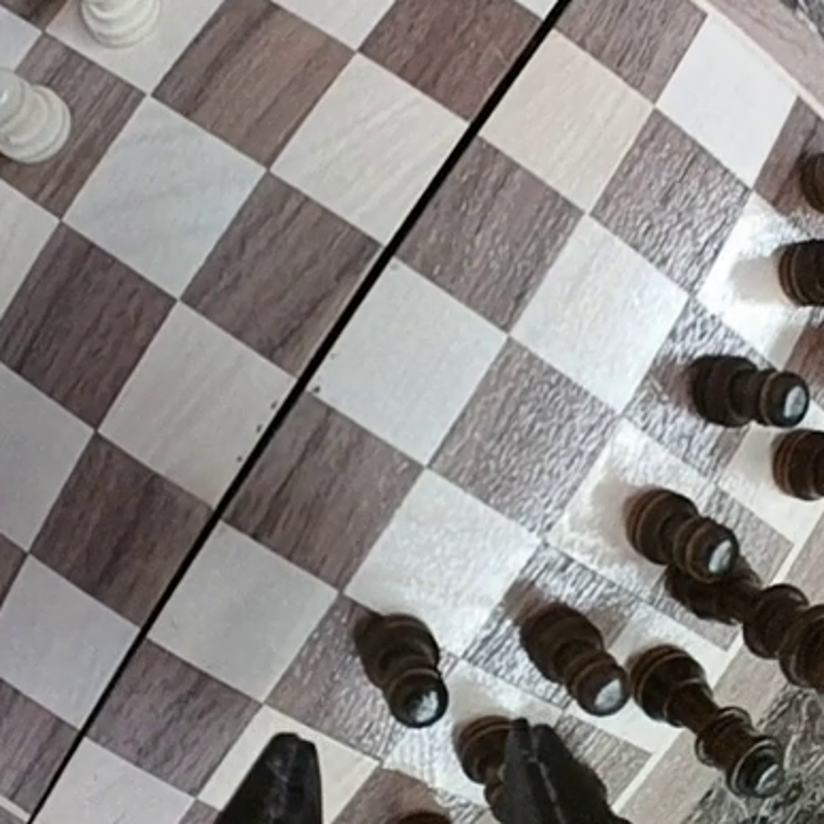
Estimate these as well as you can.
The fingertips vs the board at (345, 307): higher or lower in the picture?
Lower
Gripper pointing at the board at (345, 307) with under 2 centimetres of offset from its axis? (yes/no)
No
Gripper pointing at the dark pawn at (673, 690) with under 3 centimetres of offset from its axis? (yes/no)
No
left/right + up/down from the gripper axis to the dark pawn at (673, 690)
5.7 centimetres right; 3.2 centimetres down
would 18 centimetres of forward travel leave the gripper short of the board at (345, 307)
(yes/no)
No
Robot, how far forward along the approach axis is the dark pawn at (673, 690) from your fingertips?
3.7 centimetres
